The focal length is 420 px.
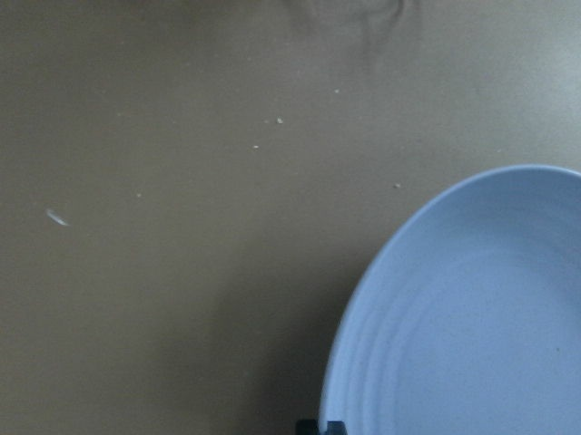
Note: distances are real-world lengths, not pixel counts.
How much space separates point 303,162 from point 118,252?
89 mm

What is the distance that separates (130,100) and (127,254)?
2.54 inches

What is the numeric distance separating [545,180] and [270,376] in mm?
149

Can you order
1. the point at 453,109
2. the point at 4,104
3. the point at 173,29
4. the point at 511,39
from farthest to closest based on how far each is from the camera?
the point at 511,39
the point at 453,109
the point at 173,29
the point at 4,104

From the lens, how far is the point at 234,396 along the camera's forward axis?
0.171 meters

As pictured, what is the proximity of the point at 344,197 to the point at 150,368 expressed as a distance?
0.111 m

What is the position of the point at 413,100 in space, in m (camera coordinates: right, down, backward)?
(0.064, -0.063, -0.221)

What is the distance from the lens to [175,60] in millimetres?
185

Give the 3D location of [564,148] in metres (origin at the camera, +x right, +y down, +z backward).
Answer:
(0.162, -0.043, -0.249)

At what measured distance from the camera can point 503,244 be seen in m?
0.200

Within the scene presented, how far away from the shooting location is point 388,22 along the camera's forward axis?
0.735 feet

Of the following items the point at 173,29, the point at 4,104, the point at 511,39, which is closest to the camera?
the point at 4,104

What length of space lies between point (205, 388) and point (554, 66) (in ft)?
0.882

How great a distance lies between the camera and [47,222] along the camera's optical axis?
0.160m

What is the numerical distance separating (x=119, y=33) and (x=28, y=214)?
0.277ft

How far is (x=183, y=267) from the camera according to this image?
17.3 cm

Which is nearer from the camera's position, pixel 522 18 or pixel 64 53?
pixel 64 53

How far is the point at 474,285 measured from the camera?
0.646 feet

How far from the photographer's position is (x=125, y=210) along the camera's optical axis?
6.66 inches

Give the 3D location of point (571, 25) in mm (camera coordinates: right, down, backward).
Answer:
(180, -125, -268)

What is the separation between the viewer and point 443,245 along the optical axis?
18.7cm

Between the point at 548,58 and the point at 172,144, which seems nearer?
the point at 172,144

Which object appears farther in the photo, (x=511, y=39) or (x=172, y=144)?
(x=511, y=39)
